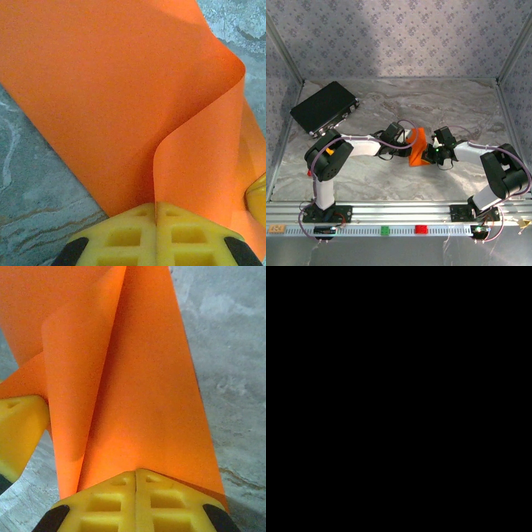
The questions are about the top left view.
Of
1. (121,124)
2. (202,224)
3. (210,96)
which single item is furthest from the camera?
(210,96)

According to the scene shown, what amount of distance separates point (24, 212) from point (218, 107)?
9.4 centimetres

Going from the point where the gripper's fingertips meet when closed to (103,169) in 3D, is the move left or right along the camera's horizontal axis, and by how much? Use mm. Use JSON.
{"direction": "left", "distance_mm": 21}

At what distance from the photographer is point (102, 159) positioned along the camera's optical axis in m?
0.086

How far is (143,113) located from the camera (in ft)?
0.306

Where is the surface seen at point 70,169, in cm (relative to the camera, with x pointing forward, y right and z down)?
(8.2, -2.3, 1.4)

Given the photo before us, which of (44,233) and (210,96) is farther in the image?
(210,96)

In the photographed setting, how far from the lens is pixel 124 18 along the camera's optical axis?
0.091 m

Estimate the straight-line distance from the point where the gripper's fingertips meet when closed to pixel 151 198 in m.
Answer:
0.007

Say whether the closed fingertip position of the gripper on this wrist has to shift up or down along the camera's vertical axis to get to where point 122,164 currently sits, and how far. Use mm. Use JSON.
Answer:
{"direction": "up", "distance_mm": 22}

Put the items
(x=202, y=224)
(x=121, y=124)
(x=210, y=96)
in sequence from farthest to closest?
(x=210, y=96) > (x=121, y=124) > (x=202, y=224)

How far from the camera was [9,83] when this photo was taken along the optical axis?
0.075 m

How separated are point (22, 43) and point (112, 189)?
0.200 feet

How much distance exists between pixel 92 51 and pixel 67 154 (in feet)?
0.132

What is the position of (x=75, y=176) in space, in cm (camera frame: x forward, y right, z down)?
(8.3, -2.1, 1.6)

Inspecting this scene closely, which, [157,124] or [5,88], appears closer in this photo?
[5,88]

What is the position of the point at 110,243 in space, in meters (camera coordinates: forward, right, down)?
(0.068, -0.007, 0.034)

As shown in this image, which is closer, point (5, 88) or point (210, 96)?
point (5, 88)

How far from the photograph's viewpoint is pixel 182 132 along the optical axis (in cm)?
10.0

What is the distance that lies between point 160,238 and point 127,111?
49 millimetres

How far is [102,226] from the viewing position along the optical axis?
71 mm

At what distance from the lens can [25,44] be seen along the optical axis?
76mm

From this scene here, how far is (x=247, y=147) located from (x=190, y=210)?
0.172ft

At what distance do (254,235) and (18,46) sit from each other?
14.9 cm

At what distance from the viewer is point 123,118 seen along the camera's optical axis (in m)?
0.090

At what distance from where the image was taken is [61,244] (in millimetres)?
80

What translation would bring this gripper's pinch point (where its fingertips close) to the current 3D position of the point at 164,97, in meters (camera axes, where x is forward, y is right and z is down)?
(0.006, 0.005, -0.051)
